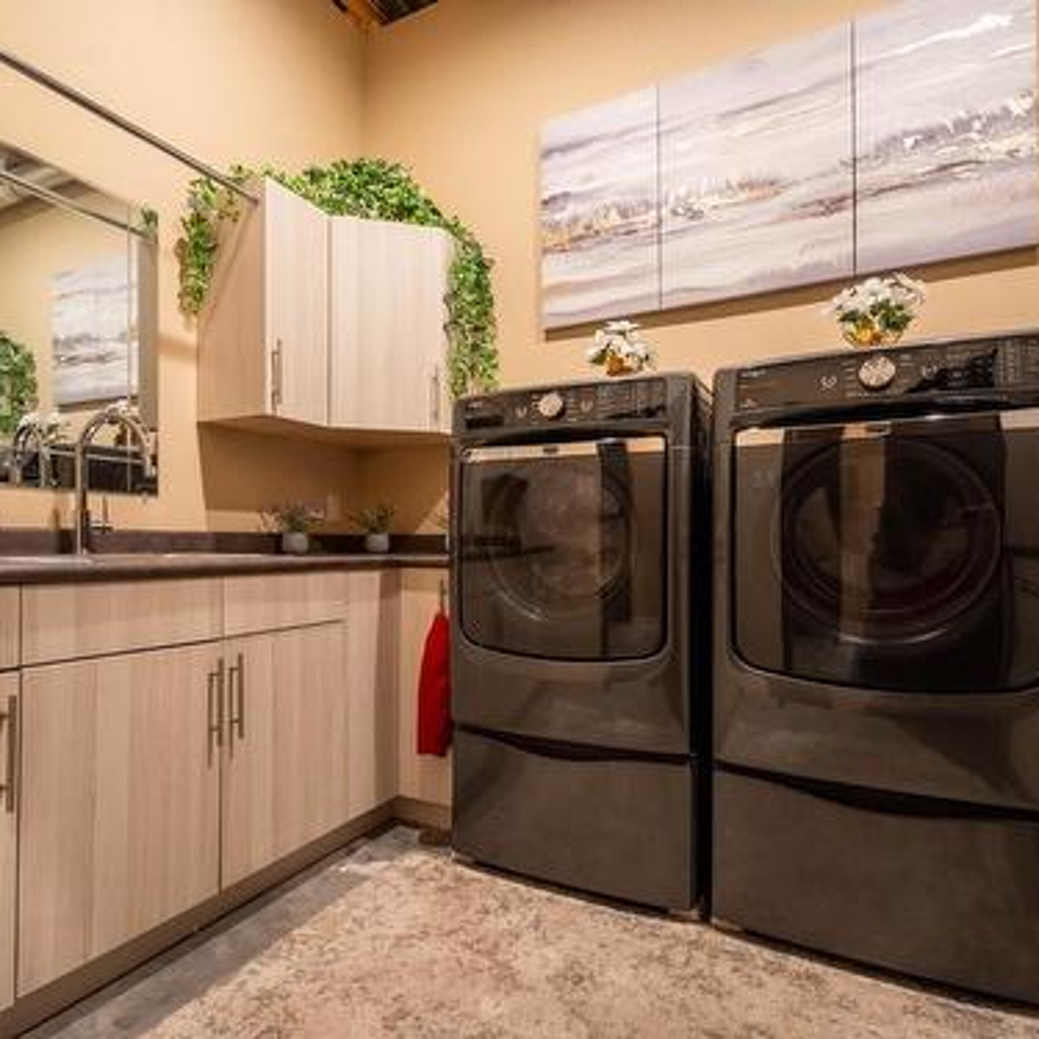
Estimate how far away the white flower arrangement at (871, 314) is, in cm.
191.9
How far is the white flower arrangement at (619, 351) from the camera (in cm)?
230.5
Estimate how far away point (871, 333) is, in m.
1.930
